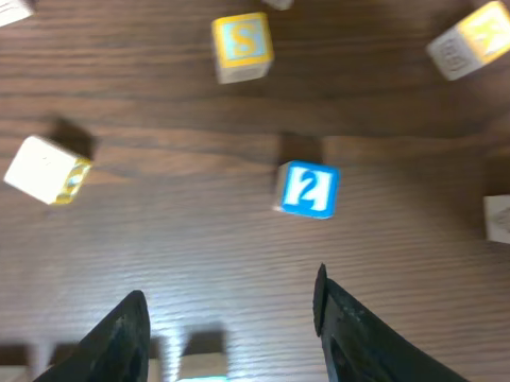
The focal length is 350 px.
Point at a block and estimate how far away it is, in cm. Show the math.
Position in the image: (241, 38)
Edge pixels: (214, 51), (271, 43)
Size in pixels = √((271 − 214)² + (51 − 43)²) = 58 px
Physical size ≈ 3.4 cm
Depth = focal length × physical size ÷ size in pixels = 350 × 3.4 ÷ 58 = 20.5 cm
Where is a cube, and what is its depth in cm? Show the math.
Position in the image: (48, 170)
Edge pixels: (35, 196), (60, 147)
Size in pixels = √((60 − 35)² + (196 − 147)²) = 55 px
Physical size ≈ 3.1 cm
Depth = focal length × physical size ÷ size in pixels = 350 × 3.1 ÷ 55 = 19.7 cm
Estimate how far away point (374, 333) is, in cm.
6.6
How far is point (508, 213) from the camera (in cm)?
21.6
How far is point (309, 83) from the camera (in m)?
0.234
